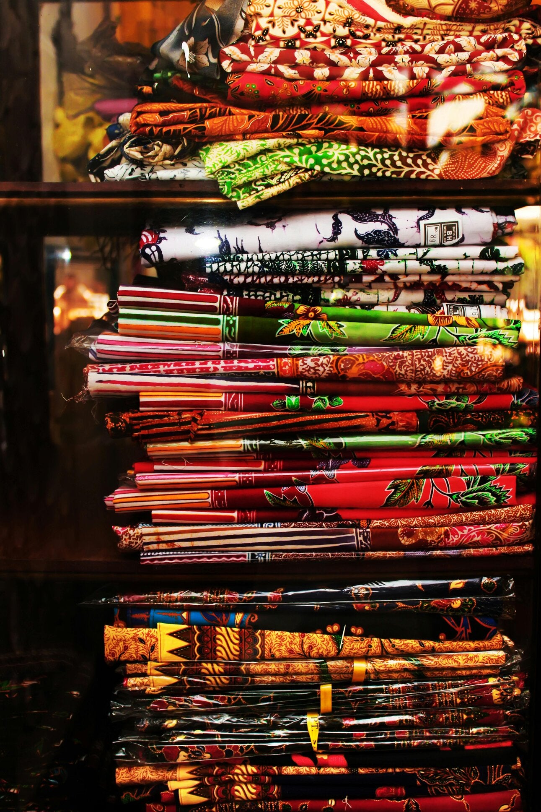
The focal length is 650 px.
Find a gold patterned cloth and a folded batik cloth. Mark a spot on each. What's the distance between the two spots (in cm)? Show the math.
Gold patterned cloth: at (260, 646), depth: about 54.8 cm
Folded batik cloth: at (295, 368), depth: about 53.2 cm
Offset in the image plane: about 23.4 cm
Depth offset = 54.8 - 53.2 = 1.6 cm
Straight-line distance = sqrt(offset in the image plane^2 + depth offset^2) = sqrt(23.4^2 + 1.6^2) = 23.5 cm
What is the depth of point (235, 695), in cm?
55.7
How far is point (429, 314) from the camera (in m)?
0.546
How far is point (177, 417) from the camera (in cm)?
53.5
